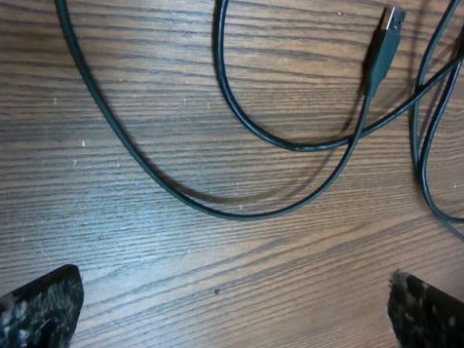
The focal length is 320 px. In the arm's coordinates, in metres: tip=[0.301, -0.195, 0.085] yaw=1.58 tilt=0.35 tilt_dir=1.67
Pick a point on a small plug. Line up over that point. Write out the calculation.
Small plug: pixel (387, 35)
Where the gripper would land: (179, 167)
Gap right in the image ≈ 0.121 m
Gap up in the image ≈ 0.069 m
Image right, in the arm's axes = (cos(yaw), sin(yaw)) = (cos(1.58), sin(1.58)) = (-0.009, 1.000)
Image up, in the arm's axes = (-sin(yaw), cos(yaw)) = (-1.000, -0.009)
Move = gap right × image right + gap up × image up = 0.121 × (-0.009, 1.000) + 0.069 × (-1.000, -0.009) = (-0.070, 0.120) m
New position = tip + move = (0.301, -0.195) + (-0.070, 0.120) = (0.231, -0.075) m
Length of the move = √((-0.070)² + 0.120²) = 0.139 m
Lined up already (within 0.02 m)? 0.139 ≥ 0.02, so no
